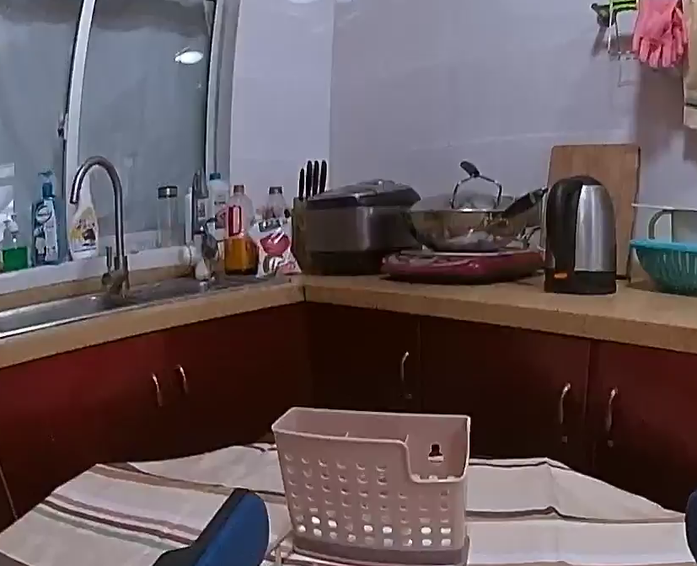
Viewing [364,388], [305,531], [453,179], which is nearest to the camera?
[305,531]

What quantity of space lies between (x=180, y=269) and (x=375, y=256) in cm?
65.6

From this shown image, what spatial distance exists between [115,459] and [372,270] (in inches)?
30.63

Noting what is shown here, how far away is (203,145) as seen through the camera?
71.91 inches

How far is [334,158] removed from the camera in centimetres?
200.1

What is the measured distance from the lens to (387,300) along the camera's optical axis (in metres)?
1.05

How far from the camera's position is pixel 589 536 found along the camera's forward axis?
0.46m

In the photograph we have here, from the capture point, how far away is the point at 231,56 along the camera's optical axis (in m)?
1.71

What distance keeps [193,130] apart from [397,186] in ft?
2.80

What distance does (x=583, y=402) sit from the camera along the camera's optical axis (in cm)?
75.4

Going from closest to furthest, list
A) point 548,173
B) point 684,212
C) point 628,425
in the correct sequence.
point 628,425, point 684,212, point 548,173

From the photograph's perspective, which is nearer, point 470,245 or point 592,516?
point 592,516

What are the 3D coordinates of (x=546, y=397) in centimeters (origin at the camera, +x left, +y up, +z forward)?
(-32.8, -19.0, 80.4)

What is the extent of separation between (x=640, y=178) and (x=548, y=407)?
0.72 meters

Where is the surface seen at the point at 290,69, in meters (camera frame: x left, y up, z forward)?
(0.255, 0.811, 1.859)

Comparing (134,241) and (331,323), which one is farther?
(134,241)

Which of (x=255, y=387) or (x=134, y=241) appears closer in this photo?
(x=255, y=387)

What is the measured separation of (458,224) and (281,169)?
36.60 inches

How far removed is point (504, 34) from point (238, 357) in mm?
1192

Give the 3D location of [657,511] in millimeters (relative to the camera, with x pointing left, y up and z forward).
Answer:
(-403, -304, 549)

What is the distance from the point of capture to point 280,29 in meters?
1.81

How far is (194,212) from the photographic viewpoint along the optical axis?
1.59 m

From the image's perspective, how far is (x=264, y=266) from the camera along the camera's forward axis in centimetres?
147.0
